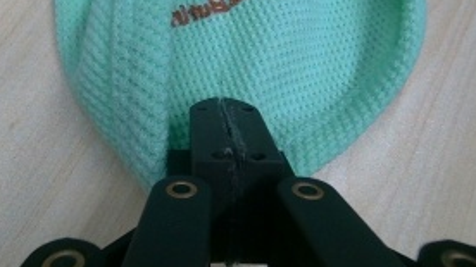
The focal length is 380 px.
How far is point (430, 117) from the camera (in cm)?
12.8
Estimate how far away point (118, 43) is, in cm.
9.3
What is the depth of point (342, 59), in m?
0.11
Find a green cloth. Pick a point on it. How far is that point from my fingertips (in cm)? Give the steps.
Where the fingertips would meet: at (220, 131), depth ≈ 11.4 cm
Green cloth: at (247, 0), depth ≈ 10.6 cm
Ahead = object depth - fingertip depth = 10.6 - 11.4 = -0.8 cm
Right of the fingertips ≈ 0.7 cm
Down from the fingertips ≈ -3.8 cm
Distance = sqrt(ahead^2 + right^2 + down^2) = sqrt((-0.8)^2 + 0.7^2 + (-3.8)^2) = 3.9 cm
